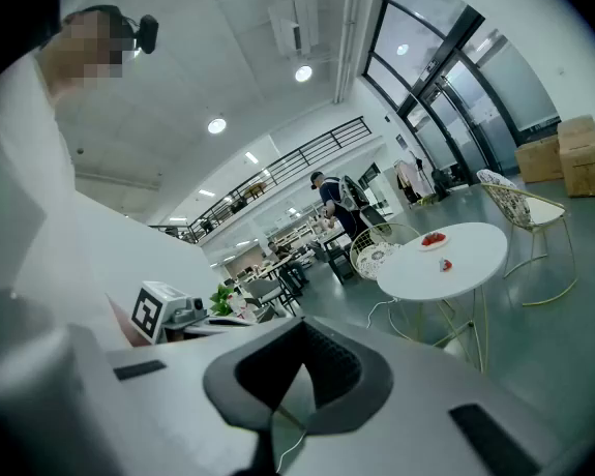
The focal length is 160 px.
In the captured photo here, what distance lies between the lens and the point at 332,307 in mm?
1896

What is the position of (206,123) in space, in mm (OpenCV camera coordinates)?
(-2867, -3563, 3930)

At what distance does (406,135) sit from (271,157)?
4371mm

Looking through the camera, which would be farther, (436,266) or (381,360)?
(436,266)

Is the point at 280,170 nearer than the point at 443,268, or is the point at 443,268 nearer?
the point at 443,268

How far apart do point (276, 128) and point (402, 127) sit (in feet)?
13.297

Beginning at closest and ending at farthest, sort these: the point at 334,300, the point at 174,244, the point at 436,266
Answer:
1. the point at 436,266
2. the point at 334,300
3. the point at 174,244

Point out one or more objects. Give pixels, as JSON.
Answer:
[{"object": "table", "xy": [463, 274]}]

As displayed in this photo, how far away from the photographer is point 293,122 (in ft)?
16.049

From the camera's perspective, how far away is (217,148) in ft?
15.331

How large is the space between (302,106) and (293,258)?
5.111 metres

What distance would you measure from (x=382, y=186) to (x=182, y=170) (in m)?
7.082

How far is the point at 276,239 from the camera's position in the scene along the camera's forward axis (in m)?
5.372

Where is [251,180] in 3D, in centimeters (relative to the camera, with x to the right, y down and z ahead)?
(-165.4, -207.7, 542.5)

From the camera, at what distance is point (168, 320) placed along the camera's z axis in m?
0.170

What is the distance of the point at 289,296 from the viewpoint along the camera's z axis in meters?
3.062

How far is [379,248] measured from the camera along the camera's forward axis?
44.45 inches

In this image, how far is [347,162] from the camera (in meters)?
4.715
